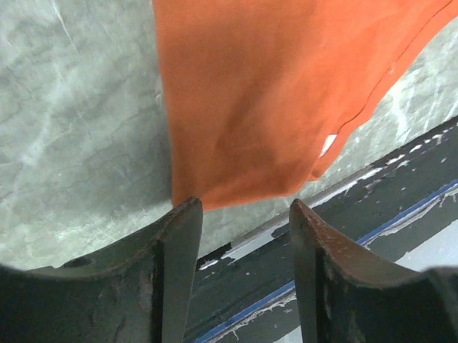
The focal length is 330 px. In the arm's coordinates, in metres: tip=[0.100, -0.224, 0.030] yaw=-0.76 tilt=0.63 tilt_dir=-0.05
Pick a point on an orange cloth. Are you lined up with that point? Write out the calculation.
Orange cloth: pixel (285, 53)
Where the gripper would land, going straight down: (227, 183)
Error right in the picture ~ 0.028 m
Error up in the picture ~ 0.062 m
Picture right, in the arm's axes = (cos(yaw), sin(yaw)) = (cos(-0.76), sin(-0.76)) = (0.725, -0.689)
Picture up, in the arm's axes = (-sin(yaw), cos(yaw)) = (0.689, 0.725)
Move = error right * picture right + error up * picture up = 0.028 * (0.725, -0.689) + 0.062 * (0.689, 0.725) = (0.063, 0.026) m
Target = tip + move = (0.100, -0.224) + (0.063, 0.026) = (0.163, -0.198) m
Length of the move = sqrt(0.063**2 + 0.026**2) = 0.068 m
Lined up (within 0.02 m)? 0.068 >= 0.02, so no
